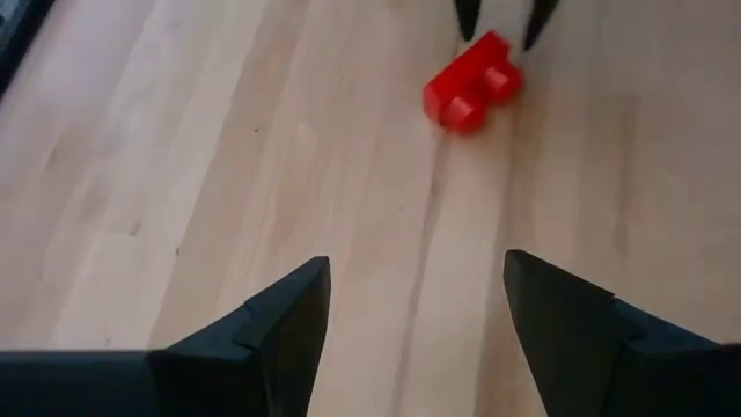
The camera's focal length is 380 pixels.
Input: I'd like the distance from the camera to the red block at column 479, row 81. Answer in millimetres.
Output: approximately 259 millimetres
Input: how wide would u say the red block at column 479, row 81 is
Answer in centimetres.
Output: approximately 4.0 centimetres
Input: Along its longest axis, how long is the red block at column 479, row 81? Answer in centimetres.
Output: approximately 6.3 centimetres
